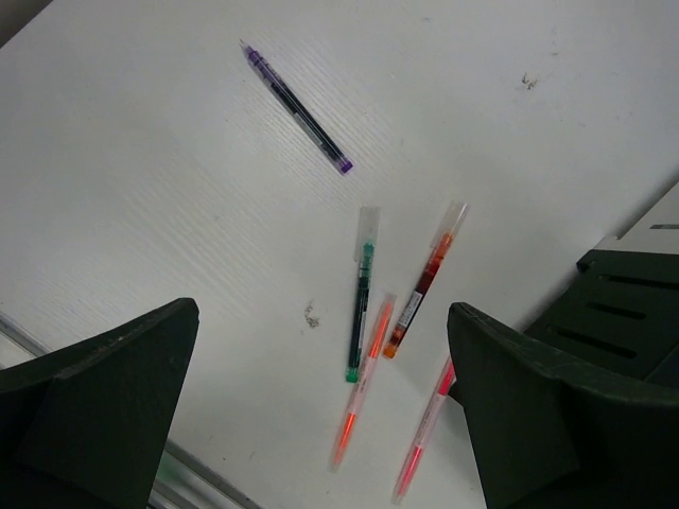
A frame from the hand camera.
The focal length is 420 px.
If you slide a card upward over the picture from the bottom, which of the orange pen at <380, 326> or the purple-ended dark pen at <281, 90> disappears sooner?
=> the orange pen
Reading the picture downward from its upper edge, which comes last, the orange pen at <380, 326> or the pink-red pen at <411, 461>?
=> the pink-red pen
If this photo is mirrored horizontally, which side of the pink-red pen at <411, 461> will the purple-ended dark pen at <281, 90> be on, left or right?
=> right
After turning the image a quarter turn counterclockwise, would the pink-red pen at <411, 461> sit below or above the purple-ended dark pen at <281, 90>?
=> above
